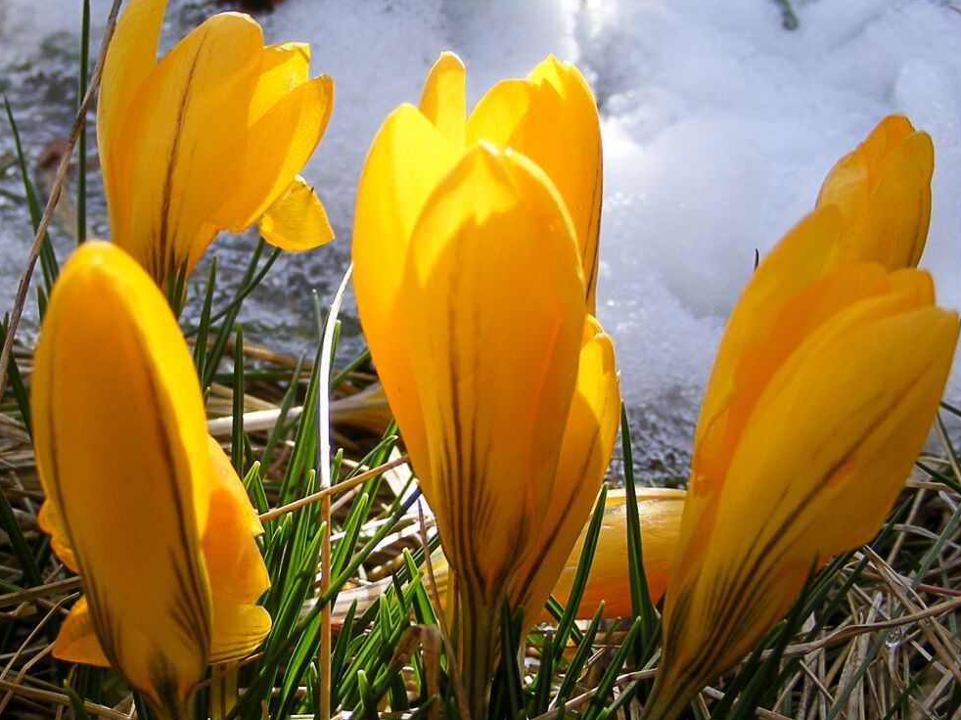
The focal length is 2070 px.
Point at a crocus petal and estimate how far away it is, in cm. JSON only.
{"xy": [128, 468], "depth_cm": 18.0}
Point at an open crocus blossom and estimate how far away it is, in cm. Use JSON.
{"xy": [799, 430], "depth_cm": 18.6}
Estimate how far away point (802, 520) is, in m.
0.19
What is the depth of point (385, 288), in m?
0.19
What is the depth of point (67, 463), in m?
0.18
